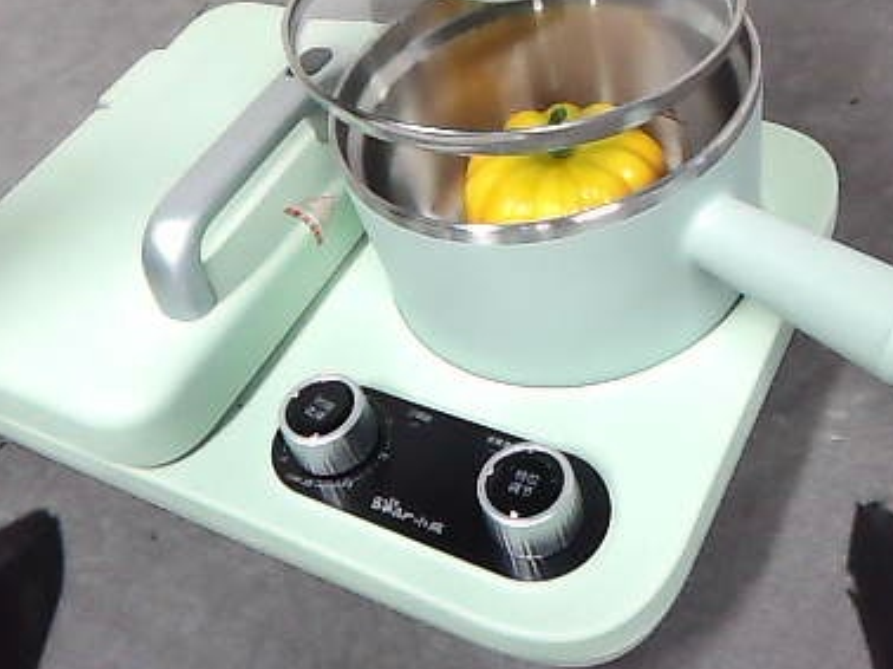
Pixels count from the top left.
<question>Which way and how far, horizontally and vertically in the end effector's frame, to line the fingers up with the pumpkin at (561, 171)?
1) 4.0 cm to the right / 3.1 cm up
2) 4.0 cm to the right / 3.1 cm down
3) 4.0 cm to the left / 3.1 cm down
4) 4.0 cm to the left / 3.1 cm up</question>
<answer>2)</answer>
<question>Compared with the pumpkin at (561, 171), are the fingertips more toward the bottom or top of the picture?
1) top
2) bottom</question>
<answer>2)</answer>
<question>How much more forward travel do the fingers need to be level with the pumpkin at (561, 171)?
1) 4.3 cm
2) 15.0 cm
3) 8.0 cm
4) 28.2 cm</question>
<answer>4)</answer>
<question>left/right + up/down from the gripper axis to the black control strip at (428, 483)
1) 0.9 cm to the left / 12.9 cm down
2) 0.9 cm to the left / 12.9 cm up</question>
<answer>1)</answer>
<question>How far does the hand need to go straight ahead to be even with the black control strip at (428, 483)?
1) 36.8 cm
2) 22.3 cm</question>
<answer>2)</answer>
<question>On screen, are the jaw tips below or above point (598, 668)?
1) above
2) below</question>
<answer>1)</answer>
